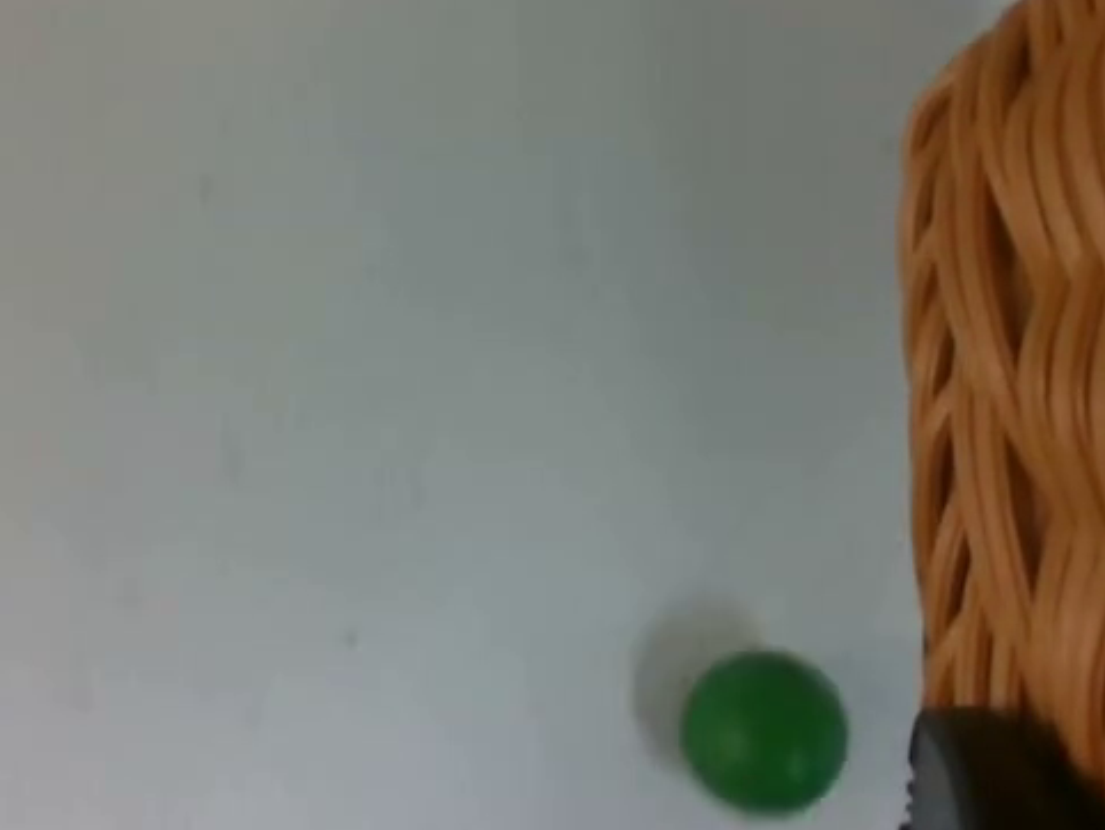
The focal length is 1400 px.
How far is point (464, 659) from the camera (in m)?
0.369
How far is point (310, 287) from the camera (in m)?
0.357
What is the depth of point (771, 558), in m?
0.415
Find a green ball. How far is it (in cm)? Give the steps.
Pixel: (766, 737)
Edge pixels: (682, 733), (847, 733)
Span in the image = 847 - 682 = 165 px
Physical span ≈ 4.4 cm
Depth = focal length * physical span / span in the image = 1400 * 4.4 / 165 = 37.3 cm
